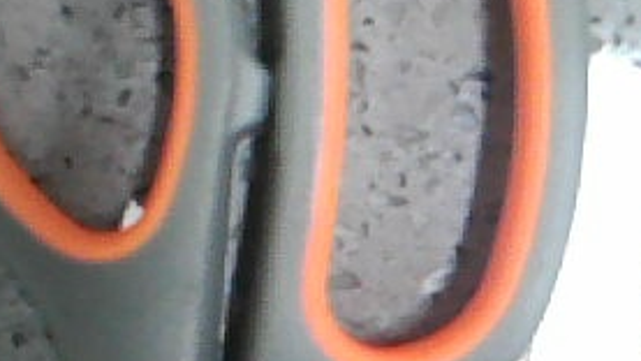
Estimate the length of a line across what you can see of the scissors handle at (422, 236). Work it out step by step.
Actual size ≈ 3.3 cm
Endpoints: (260, 224), (560, 248)
Size in the image = √((560 − 260)² + (248 − 224)²) = 301 px
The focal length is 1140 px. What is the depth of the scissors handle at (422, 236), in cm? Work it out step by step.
Depth = focal length × actual size ÷ size in the image = 1140 × 3.3 ÷ 301 = 12.5 cm
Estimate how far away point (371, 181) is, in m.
0.14
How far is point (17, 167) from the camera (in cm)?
12.9
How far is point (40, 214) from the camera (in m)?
0.13
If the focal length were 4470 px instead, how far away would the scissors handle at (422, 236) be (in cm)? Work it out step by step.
Depth = focal length × actual size ÷ size in the image = 4470 × 3.3 ÷ 301 = 49.0 cm
